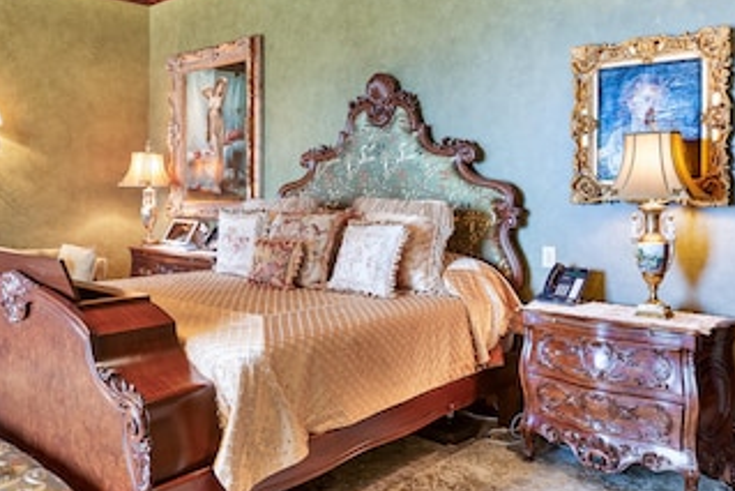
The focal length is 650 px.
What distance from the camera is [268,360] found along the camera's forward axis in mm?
2367

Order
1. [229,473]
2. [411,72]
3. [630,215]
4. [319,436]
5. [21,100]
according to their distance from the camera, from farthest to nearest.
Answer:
[21,100] > [411,72] > [630,215] > [319,436] > [229,473]

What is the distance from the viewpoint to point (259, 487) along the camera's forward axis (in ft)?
7.99

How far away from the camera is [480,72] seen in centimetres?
406

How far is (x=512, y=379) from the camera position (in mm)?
3987

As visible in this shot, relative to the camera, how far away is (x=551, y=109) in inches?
149

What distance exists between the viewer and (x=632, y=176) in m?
3.17

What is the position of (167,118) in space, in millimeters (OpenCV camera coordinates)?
(-1983, -1251, 6110)

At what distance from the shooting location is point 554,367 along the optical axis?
3.30 metres

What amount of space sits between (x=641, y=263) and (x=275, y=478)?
1960 mm

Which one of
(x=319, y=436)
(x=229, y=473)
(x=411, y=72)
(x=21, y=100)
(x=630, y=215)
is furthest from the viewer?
(x=21, y=100)

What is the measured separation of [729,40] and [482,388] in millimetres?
2171

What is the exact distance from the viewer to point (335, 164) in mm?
4776

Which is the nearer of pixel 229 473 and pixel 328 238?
pixel 229 473

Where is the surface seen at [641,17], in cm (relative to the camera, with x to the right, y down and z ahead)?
(142, -121, 347)

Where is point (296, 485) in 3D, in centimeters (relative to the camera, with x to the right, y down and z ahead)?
(-30, 95, 264)

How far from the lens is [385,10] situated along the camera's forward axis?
446cm

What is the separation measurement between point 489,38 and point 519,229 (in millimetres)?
1194

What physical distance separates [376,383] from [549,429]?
0.98m

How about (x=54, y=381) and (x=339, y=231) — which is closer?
(x=54, y=381)

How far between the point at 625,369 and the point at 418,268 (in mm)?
1132

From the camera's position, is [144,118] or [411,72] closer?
[411,72]

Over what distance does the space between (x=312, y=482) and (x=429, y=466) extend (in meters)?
0.61
